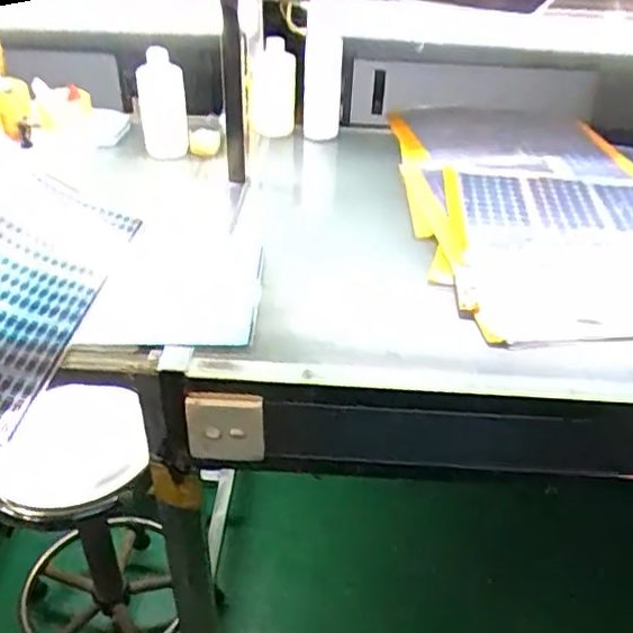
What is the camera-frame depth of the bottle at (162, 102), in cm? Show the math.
Opposite edges: (156, 45), (168, 160)
Actual size parallel to the image plane ~ 21.8 cm
Apparent size = sqrt((168 - 156)**2 + (160 - 45)**2) = 116 px
Focal length ~ 700 px
Depth = focal length * actual size / apparent size = 700 * 21.8 / 116 = 131.6 cm
